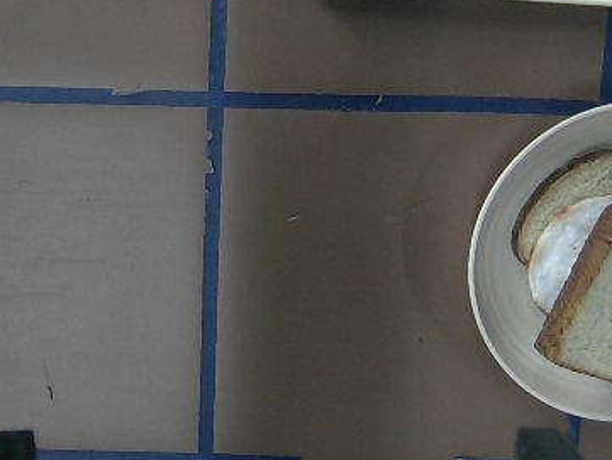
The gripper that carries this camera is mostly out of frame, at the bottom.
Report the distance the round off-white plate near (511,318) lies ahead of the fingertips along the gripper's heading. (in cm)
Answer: 32.5
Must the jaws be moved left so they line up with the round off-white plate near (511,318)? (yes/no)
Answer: No
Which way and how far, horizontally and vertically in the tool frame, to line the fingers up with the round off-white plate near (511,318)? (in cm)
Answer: right by 17.4; down by 7.3
